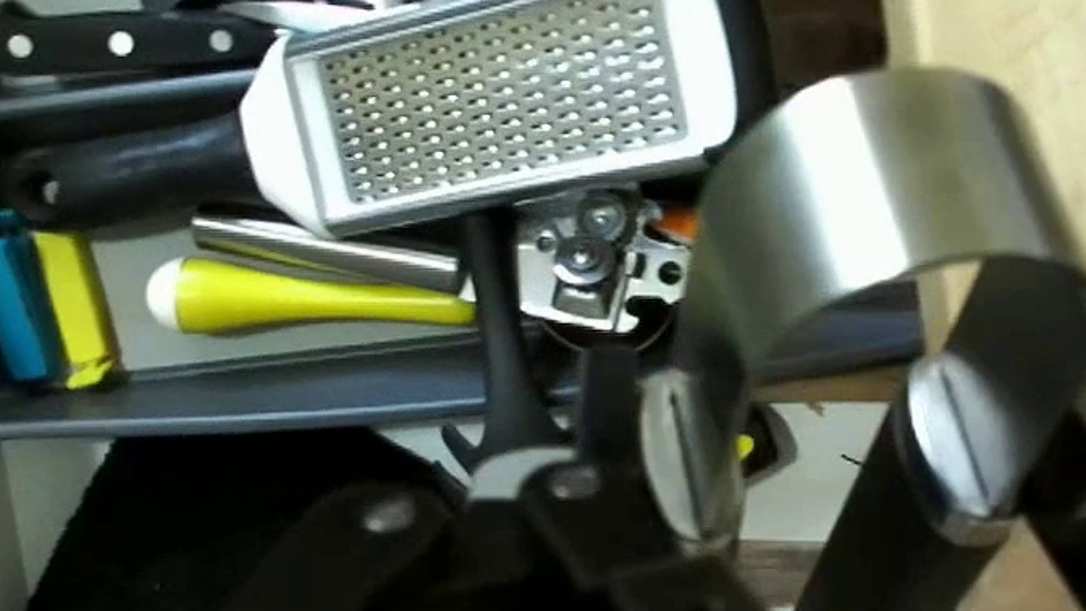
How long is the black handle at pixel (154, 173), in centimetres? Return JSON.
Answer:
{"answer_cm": 8.6}
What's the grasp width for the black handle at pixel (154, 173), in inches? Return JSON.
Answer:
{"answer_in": 1.1}
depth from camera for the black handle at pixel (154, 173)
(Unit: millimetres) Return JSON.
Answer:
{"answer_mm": 399}
